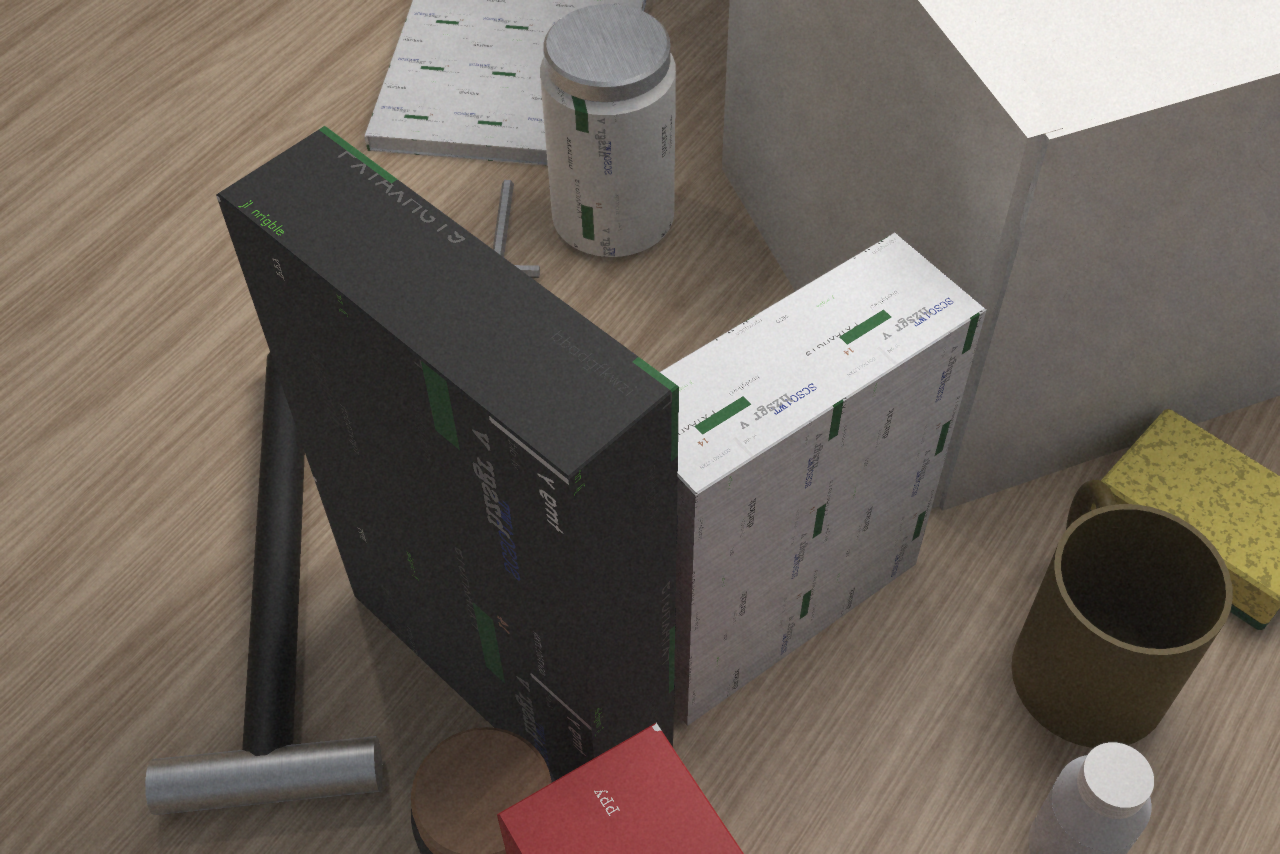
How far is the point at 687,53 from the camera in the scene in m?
1.048

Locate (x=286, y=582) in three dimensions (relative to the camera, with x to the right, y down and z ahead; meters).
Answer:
(-0.188, 0.083, 0.761)

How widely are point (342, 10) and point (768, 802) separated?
68.8 centimetres

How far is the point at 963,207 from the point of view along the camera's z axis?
2.157ft

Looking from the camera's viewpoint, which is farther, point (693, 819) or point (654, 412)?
point (693, 819)

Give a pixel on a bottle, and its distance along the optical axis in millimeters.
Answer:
(1096, 804), 623 millimeters

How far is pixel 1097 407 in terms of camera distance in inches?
30.80

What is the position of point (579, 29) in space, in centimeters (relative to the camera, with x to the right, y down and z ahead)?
(-3.5, -23.3, 84.0)

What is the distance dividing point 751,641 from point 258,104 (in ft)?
1.846

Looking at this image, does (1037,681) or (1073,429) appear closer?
(1037,681)

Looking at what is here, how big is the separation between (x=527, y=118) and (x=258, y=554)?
14.84 inches

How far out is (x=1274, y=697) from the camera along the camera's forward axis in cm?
74.0

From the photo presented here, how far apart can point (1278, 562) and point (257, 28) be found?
790 millimetres

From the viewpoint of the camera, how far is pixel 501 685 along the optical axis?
67.3 centimetres

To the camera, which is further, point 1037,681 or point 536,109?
point 536,109

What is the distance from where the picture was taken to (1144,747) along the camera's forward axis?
724 mm

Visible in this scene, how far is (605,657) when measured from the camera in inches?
22.60

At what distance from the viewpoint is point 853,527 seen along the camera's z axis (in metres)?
0.692
